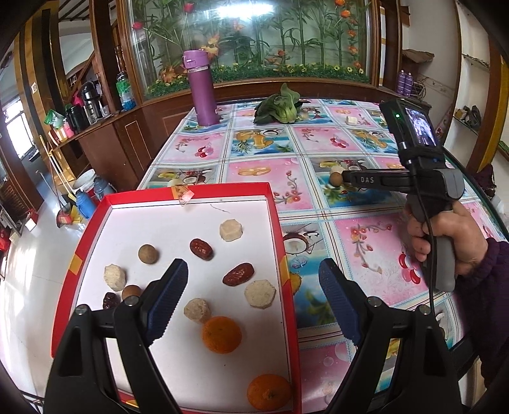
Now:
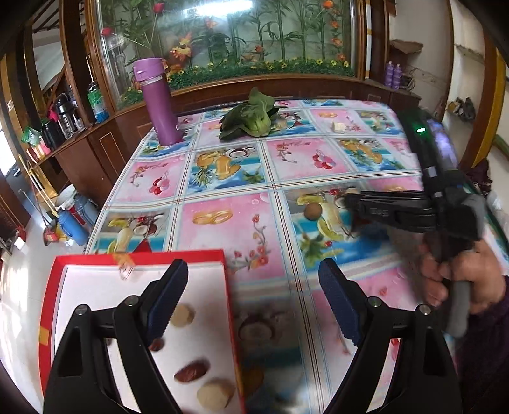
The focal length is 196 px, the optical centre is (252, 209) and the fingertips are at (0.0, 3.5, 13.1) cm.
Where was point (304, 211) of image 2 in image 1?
[325, 171]
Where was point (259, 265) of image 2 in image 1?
[293, 201]
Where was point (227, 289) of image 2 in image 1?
[271, 212]
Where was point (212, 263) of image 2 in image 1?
[258, 196]
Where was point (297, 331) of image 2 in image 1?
[325, 245]
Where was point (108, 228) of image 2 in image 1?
[158, 179]
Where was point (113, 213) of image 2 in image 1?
[162, 169]
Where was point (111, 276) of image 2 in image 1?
[164, 209]
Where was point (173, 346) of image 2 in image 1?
[224, 256]
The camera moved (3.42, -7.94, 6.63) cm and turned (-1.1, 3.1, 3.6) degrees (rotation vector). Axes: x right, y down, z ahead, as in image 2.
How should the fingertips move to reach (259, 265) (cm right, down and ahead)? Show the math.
Match in image 1: (293, 201)
Lens distortion: small
Without the rotation = (293, 201) rotated by (1.1, -3.1, -3.6) degrees = (281, 195)
Parallax in y = 195 - 265 = -70 px
Pixels from centre = 195 - 209 = -14 px
Depth = (focal length * move down - pixels from centre * move ahead) / parallax = (196 * (-7.94) - (-14) * 6.63) / (-70) = (-1556.24 - (-92.82)) / (-70) = -1463.42 / (-70) = 20.9 cm
Right of the camera = (x - centre x) * depth / focal length = (259 - 252) * 20.9 / 196 = 0.7 cm
Down from the camera = (y - centre y) * depth / focal length = (265 - 209) * 20.9 / 196 = 6.0 cm
From the fingertips = (right, down, depth) - fingertips = (0.7, 6.0, 20.9) - (0.0, 3.5, 13.1) = (0.7, 2.5, 7.8) cm
If I closed now, would that point be between the fingertips? no
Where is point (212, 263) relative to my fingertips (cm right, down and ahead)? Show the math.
Match in image 1: (258, 196)
Lens distortion: small
Without the rotation = (258, 196) rotated by (1.1, -3.1, -3.6) degrees = (246, 192)
Parallax in y = 192 - 263 = -71 px
Pixels from centre = 192 - 209 = -17 px
Depth = (focal length * move down - pixels from centre * move ahead) / parallax = (196 * (-7.94) - (-17) * 6.63) / (-71) = (-1556.24 - (-112.71)) / (-71) = -1443.53 / (-71) = 20.3 cm
Right of the camera ~ -4.3 cm
Down from the camera ~ 5.8 cm
From the fingertips = (right, down, depth) - fingertips = (-4.3, 5.8, 20.3) - (0.0, 3.5, 13.1) = (-4.3, 2.3, 7.2) cm
If I closed now, would that point be between the fingertips? no
